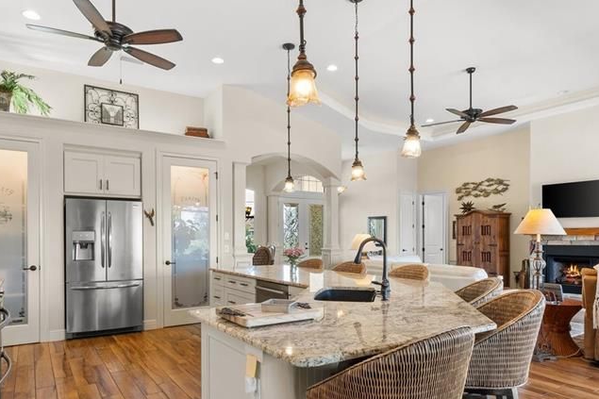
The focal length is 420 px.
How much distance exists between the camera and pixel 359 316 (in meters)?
1.92

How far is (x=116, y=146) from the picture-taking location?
5278mm

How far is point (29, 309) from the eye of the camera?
4634 mm

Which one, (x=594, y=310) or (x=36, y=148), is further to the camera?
(x=36, y=148)

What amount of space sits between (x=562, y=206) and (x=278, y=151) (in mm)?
4812

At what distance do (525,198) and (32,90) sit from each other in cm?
822

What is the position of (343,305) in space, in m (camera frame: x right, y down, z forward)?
(0.24, 0.57, 2.22)

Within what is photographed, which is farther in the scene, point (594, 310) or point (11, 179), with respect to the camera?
point (11, 179)

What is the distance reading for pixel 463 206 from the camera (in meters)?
8.77

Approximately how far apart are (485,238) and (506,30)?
4253 millimetres

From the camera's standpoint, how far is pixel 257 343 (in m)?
1.45

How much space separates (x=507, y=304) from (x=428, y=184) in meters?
7.82

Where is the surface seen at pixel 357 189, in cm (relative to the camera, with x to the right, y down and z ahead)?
(140, -22, 1037)

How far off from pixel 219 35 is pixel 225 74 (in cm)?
100

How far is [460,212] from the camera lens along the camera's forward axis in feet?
29.6

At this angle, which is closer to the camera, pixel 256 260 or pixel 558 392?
pixel 558 392

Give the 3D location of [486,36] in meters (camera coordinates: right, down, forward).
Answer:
(2.20, -1.91, 5.16)

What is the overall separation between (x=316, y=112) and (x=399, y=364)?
6.12 metres

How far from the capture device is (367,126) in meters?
7.99

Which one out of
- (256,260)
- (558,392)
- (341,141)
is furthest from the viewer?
(341,141)

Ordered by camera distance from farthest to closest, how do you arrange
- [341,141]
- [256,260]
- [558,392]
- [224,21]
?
1. [341,141]
2. [256,260]
3. [224,21]
4. [558,392]

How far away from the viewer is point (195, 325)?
18.4ft

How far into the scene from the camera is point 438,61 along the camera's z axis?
229 inches
